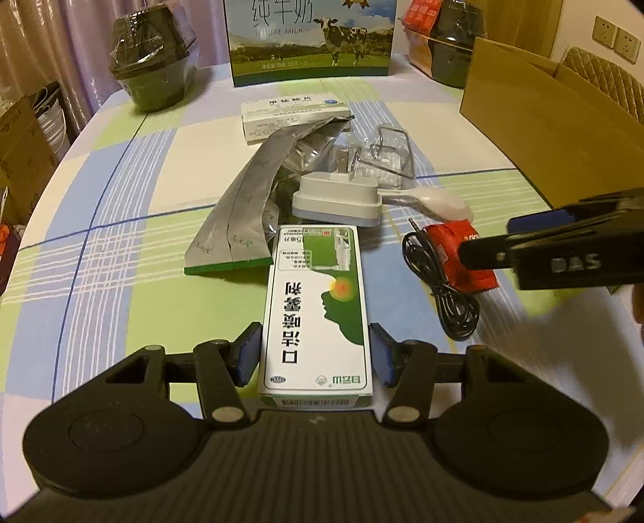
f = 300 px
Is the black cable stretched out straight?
No, it's coiled up.
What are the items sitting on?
They're on a table covered with a plaid cloth in blue, green and white.
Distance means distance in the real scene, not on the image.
Could you work out the distance between the point at (228, 175) and the point at (444, 399)?
26.2 cm
Estimate depth: the point at (227, 309).
19.3 cm
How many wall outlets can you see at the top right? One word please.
Two
I need the actual distance from the green-and-white spray box at (316, 310) to the point at (269, 71), not the on-screen one.
41.9 cm
Note to self: check how much farther the point at (228, 175) is from the camera than the point at (343, 317).
12.9 cm
